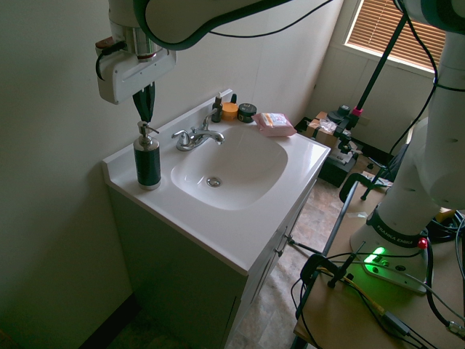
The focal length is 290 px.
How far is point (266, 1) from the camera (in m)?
0.385
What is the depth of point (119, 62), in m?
0.502
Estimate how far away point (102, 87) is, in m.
0.517
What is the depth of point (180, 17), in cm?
38.6
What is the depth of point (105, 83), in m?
0.509
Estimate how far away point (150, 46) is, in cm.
51.6
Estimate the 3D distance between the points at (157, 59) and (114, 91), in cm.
12.7
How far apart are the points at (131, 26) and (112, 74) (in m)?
0.086
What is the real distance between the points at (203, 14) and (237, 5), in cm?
4.9
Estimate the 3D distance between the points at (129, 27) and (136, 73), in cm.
8.8
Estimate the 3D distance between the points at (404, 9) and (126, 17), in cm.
44.5
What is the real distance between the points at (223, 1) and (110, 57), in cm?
23.1
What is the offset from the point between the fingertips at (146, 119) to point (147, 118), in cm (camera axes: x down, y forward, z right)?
0.0, -1.6, 0.8
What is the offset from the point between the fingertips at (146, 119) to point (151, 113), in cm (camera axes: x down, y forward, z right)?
-1.1, -1.1, 1.5
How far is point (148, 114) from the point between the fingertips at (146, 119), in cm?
2.4
